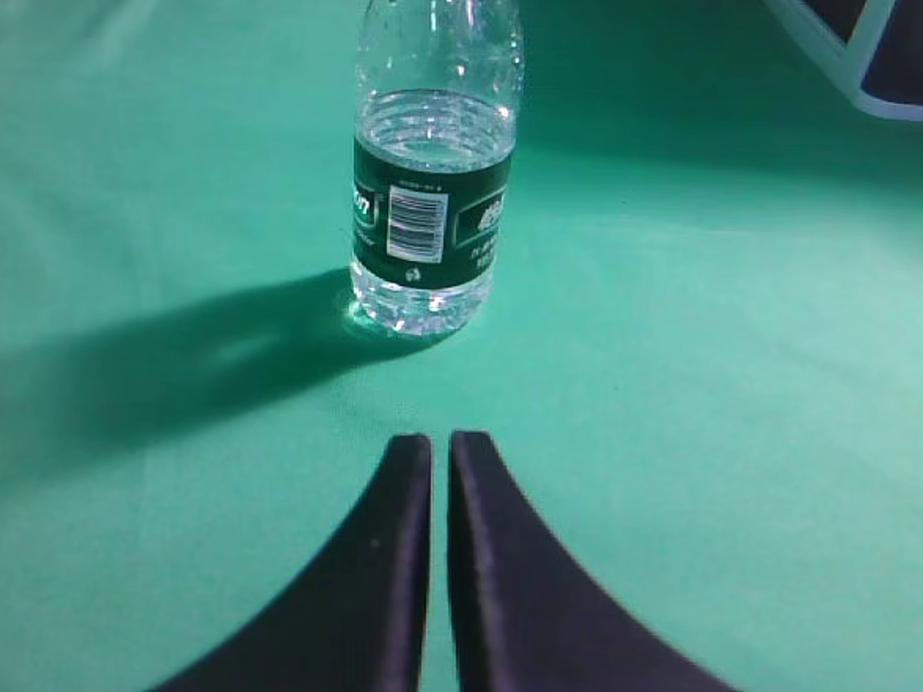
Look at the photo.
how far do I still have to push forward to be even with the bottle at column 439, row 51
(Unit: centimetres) 15.5
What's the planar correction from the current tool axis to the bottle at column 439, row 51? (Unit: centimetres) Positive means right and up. (-0.1, 5.5)
